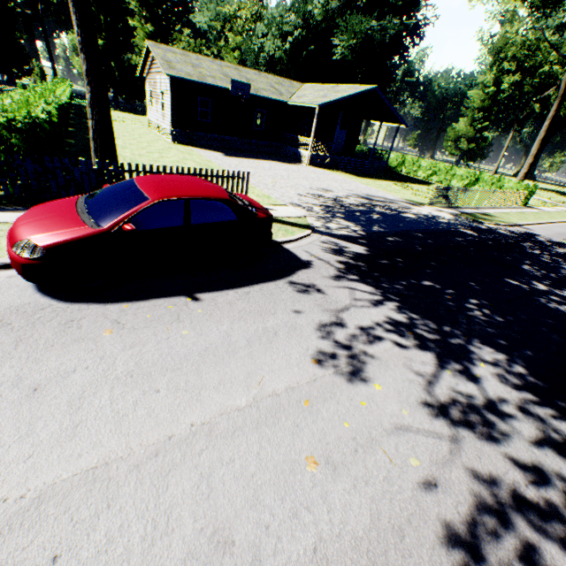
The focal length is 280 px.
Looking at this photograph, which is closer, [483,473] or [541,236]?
[483,473]

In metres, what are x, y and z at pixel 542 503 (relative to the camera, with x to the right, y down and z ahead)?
(2.86, 2.43, 3.12)

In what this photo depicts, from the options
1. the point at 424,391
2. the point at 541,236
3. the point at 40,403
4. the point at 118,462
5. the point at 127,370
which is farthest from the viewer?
the point at 541,236

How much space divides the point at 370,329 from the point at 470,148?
269 feet

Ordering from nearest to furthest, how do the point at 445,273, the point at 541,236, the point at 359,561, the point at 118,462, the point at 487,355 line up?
the point at 359,561, the point at 118,462, the point at 487,355, the point at 445,273, the point at 541,236

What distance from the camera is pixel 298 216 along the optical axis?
10.7 m

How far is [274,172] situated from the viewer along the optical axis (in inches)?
752

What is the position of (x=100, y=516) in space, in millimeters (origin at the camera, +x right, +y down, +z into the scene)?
(-1555, 1985, 2410)

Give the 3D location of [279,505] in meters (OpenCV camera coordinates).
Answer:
(-0.04, 2.11, 2.69)

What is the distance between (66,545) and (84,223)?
4339mm

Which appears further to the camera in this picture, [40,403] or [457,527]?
[40,403]

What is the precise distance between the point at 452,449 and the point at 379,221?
1006 cm

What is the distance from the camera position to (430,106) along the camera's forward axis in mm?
77750

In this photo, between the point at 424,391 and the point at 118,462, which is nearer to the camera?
the point at 118,462

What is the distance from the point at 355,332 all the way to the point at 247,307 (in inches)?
81.0

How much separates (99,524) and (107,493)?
0.77ft

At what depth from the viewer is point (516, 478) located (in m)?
3.32

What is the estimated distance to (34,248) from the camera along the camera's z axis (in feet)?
14.4

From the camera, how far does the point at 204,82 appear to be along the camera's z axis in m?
20.8

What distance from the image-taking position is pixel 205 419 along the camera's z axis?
3.30 metres

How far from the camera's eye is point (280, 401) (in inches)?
145

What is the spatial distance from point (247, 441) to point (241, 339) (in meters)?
1.67

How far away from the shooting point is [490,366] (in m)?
5.01
